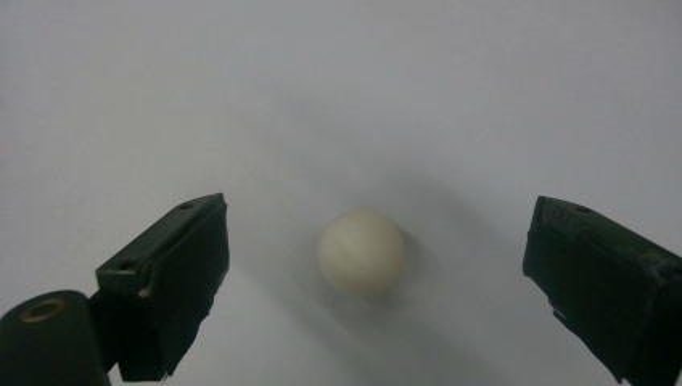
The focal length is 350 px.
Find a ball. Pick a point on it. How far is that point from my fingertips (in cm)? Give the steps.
Where the fingertips would meet: at (368, 213), depth ≈ 11.2 cm
Ball: at (361, 250), depth ≈ 14.9 cm
Forward = object depth - fingertip depth = 14.9 - 11.2 = 3.7 cm
Right of the fingertips ≈ 0.0 cm
Down from the fingertips ≈ 1.8 cm
Total distance = √(forward² + right² + down²) = √(3.7² + 0.0² + 1.8²) = 4.1 cm
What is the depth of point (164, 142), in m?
0.211
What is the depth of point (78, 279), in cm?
18.0
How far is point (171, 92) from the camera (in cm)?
22.4
